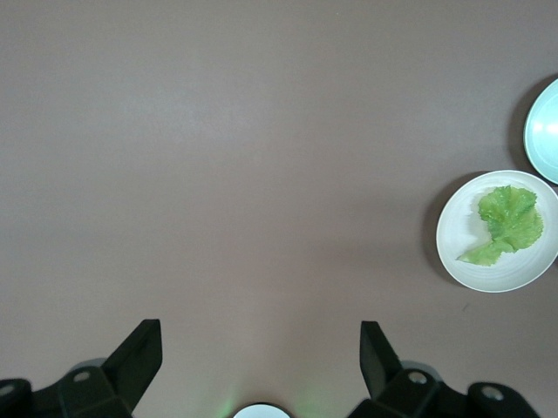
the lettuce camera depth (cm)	61
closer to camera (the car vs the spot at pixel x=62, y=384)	No car visible
